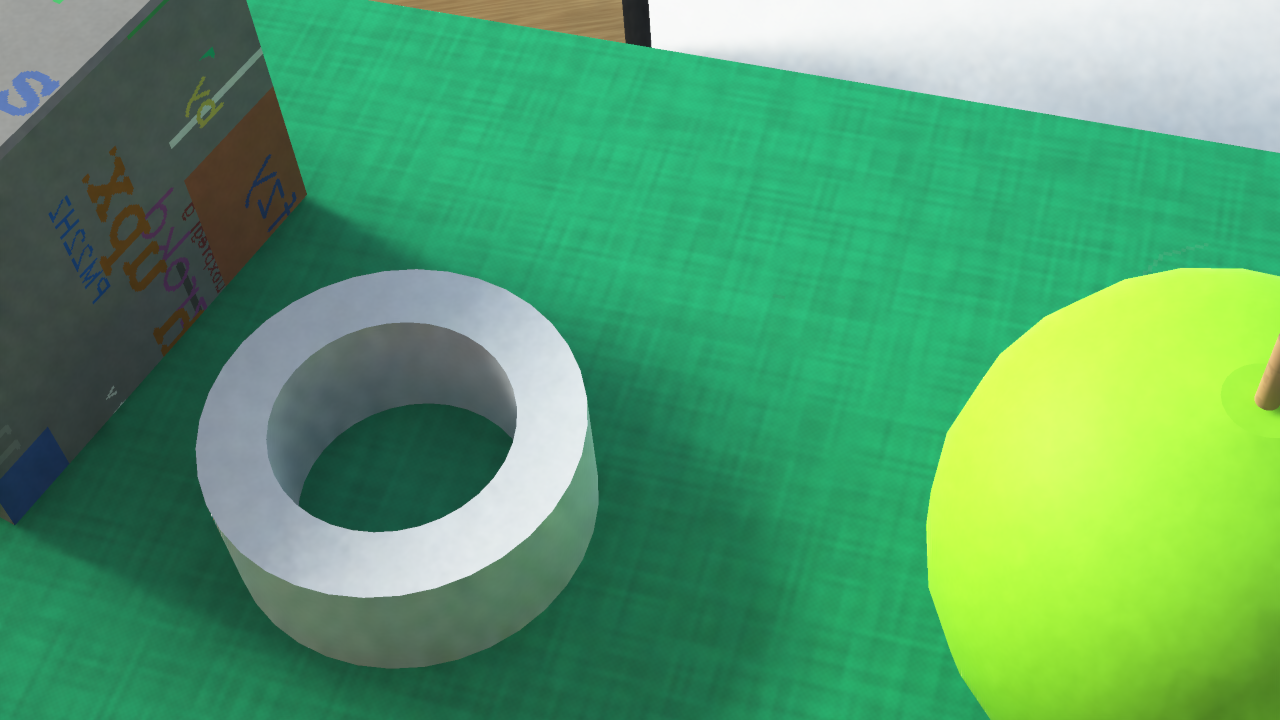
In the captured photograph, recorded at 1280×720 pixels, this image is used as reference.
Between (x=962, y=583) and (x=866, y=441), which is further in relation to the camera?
(x=866, y=441)

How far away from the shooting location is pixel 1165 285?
0.19 meters

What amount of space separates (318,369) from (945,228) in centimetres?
9.5

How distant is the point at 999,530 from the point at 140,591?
11.6 cm

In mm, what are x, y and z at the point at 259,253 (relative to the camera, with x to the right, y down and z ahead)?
(-57, -16, 269)

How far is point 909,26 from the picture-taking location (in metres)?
1.40

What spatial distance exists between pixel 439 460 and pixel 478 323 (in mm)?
22

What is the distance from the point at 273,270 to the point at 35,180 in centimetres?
5.3

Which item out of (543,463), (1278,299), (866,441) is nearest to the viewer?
(1278,299)

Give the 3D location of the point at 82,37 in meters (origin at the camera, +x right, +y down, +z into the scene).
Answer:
(-0.070, -0.040, 0.223)

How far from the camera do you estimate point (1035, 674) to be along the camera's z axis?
18.2 cm

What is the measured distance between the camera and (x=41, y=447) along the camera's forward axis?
241 millimetres

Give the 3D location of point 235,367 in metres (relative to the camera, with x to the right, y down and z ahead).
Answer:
(-0.053, 0.001, 0.233)

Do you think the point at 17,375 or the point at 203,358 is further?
the point at 203,358

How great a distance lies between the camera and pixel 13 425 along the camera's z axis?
234 millimetres

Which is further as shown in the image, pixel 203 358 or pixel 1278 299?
pixel 203 358

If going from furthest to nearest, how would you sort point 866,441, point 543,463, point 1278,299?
1. point 866,441
2. point 543,463
3. point 1278,299

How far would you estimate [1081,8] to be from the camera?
1398 mm

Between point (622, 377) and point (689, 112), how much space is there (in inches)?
2.04

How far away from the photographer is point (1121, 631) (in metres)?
0.17

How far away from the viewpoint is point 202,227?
254 millimetres

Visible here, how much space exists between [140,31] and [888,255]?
0.359 ft

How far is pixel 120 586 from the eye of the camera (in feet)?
0.78
